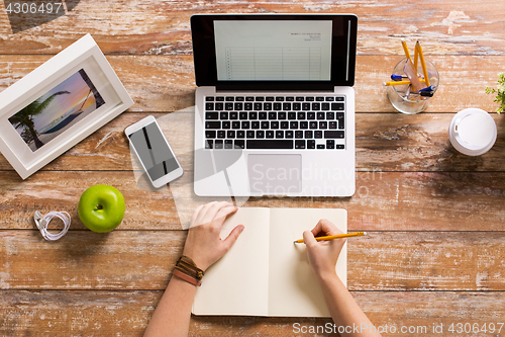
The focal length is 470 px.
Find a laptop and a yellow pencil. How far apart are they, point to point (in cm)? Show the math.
Laptop: pixel (274, 103), depth ≈ 92.8 cm
Yellow pencil: pixel (336, 236), depth ≈ 86.8 cm
Difference in the image plane ≈ 27.9 cm
Depth difference = 92.8 − 86.8 = 6.0 cm
Straight-line distance = √(difference in the image plane² + depth difference²) = √(27.9² + 6.0²) = 28.5 cm
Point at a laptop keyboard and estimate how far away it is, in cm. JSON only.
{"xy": [275, 122], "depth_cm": 92.6}
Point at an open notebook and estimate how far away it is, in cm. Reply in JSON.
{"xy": [268, 266], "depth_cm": 91.5}
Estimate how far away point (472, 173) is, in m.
0.939
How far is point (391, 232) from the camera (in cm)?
92.8
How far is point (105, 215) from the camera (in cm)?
88.9
